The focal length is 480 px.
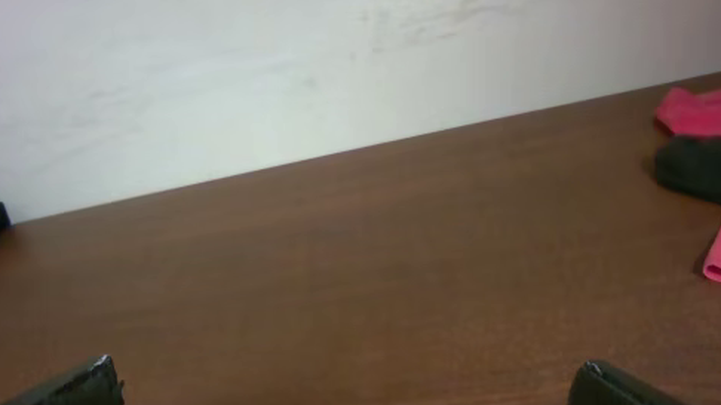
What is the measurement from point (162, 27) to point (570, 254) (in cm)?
49.7

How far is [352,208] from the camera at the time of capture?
49.9cm

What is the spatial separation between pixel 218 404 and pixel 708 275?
0.332 m

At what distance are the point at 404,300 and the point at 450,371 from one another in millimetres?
76

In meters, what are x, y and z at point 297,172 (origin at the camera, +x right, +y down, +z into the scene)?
(-0.081, -0.038, 0.610)

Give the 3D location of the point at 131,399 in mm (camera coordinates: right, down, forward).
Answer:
(-164, 141, 335)

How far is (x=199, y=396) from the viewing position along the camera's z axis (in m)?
0.324

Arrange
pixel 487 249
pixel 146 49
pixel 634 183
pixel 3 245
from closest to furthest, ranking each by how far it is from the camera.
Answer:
pixel 487 249 → pixel 634 183 → pixel 146 49 → pixel 3 245

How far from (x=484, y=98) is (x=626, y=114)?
15.7cm

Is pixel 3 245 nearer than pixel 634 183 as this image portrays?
No

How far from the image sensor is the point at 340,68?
1.907 feet

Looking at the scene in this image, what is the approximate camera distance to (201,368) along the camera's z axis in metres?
0.348

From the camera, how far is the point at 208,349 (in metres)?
0.364

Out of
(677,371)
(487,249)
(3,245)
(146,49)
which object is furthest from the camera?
(3,245)

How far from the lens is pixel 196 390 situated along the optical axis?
1.084 ft

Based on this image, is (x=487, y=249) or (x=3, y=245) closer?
(x=487, y=249)

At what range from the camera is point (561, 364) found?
28.5cm

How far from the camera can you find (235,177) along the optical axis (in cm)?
64.2

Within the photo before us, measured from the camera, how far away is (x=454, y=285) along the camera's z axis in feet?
1.192

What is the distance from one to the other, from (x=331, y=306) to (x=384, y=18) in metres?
0.345

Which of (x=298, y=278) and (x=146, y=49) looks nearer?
(x=298, y=278)

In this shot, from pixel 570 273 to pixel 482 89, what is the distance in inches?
12.27

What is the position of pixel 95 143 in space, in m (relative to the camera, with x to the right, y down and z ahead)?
(-0.353, -0.079, 0.626)
